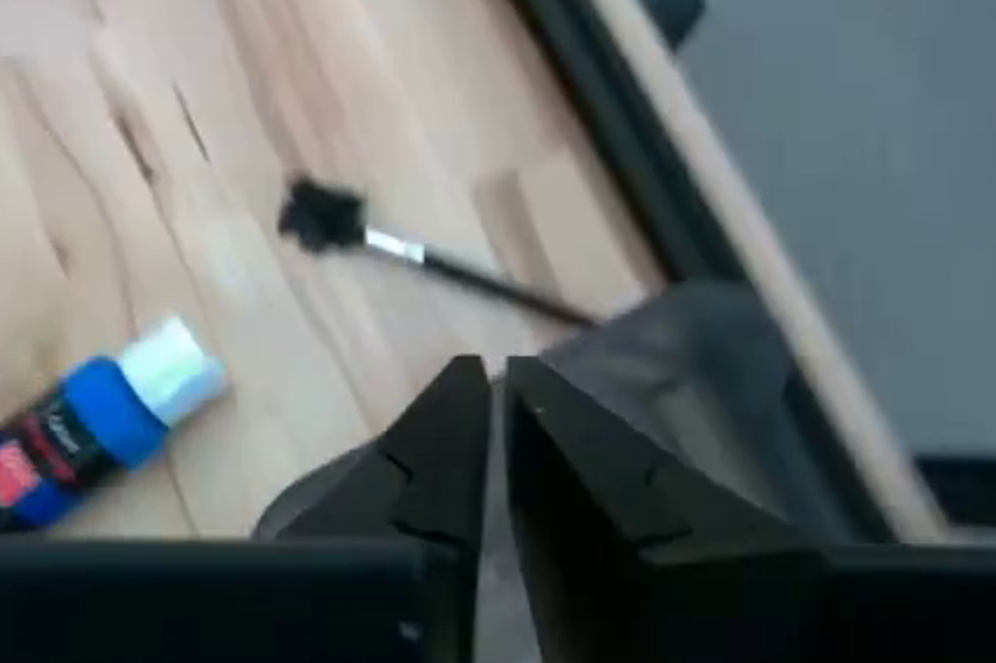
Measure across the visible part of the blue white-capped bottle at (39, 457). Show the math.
Actual span ≈ 3.0 cm
Opposite edges: (11, 418), (73, 506)
Span in pixels = sqrt((73 - 11)^2 + (506 - 418)^2) = 108 px
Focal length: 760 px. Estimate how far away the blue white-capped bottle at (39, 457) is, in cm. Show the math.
Depth = focal length * actual span / span in pixels = 760 * 3.0 / 108 = 21.1 cm
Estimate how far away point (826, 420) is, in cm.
24.0
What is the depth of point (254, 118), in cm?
26.8
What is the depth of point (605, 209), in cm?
26.9
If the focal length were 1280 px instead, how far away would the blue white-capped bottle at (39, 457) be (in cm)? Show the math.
Depth = focal length * actual span / span in pixels = 1280 * 3.0 / 108 = 35.6 cm
